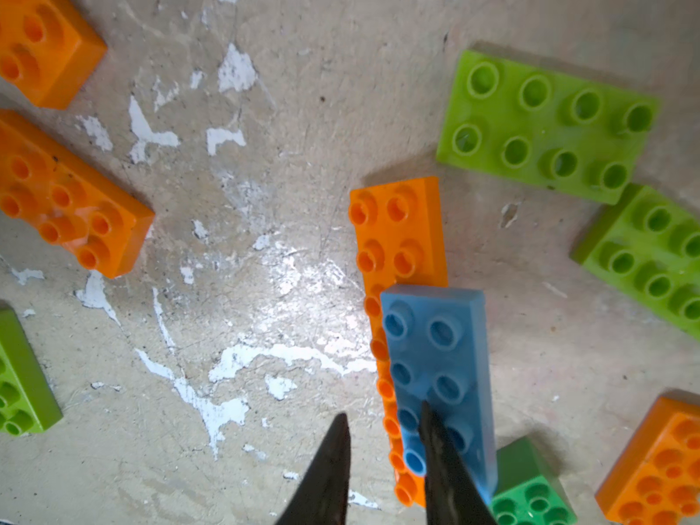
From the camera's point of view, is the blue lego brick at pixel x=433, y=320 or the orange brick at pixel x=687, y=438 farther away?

The orange brick

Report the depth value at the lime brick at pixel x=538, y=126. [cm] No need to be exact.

9 centimetres

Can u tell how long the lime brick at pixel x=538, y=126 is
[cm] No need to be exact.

6 centimetres

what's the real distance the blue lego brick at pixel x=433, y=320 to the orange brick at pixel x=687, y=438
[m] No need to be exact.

0.13 metres

